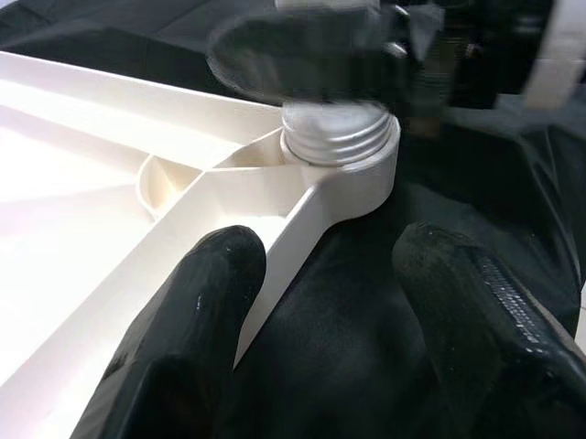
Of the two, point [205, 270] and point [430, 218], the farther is point [430, 218].
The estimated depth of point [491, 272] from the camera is 6.7 centimeters.
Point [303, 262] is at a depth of 17.4 centimeters.
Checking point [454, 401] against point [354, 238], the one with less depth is point [454, 401].
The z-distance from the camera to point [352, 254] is 17.3 centimeters.
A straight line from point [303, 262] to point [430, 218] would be 6.4 centimeters long.
